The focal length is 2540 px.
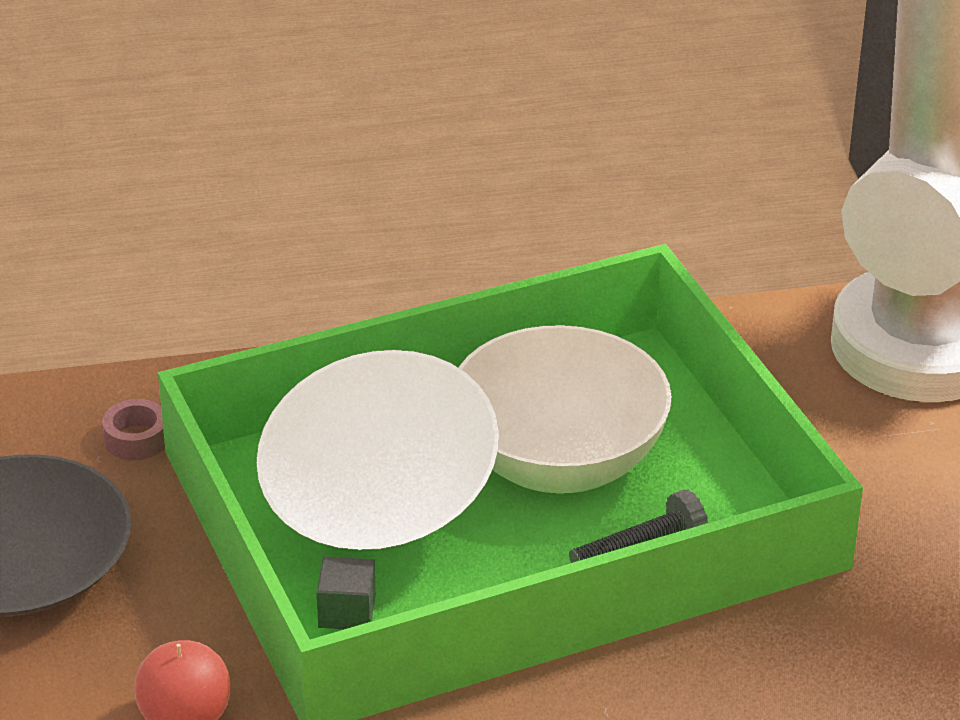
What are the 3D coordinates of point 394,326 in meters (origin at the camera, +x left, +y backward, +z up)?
(0.062, -1.853, 0.024)

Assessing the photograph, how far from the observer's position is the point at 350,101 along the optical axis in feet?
12.422

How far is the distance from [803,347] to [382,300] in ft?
4.955

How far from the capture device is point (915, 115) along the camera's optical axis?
178.2 centimetres

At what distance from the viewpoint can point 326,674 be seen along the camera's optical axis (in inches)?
63.26

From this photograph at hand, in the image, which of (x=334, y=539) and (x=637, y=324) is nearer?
(x=334, y=539)

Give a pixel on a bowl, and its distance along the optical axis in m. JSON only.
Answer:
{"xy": [570, 405], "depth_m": 1.871}

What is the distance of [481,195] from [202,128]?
17.41 inches

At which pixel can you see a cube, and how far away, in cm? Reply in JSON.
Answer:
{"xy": [345, 592], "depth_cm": 168.1}

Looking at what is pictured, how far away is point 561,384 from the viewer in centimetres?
187.3

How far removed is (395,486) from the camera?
1759 mm

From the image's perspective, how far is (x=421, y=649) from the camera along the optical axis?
1.628 meters

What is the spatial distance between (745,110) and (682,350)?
1.900 meters

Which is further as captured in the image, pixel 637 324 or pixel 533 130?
pixel 533 130

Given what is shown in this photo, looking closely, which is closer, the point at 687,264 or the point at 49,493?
the point at 49,493

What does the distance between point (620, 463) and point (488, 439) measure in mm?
94

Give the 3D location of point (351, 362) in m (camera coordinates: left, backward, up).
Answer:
(0.091, -1.800, -0.002)

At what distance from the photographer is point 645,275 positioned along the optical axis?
192.3 cm

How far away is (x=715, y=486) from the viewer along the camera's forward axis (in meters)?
1.817
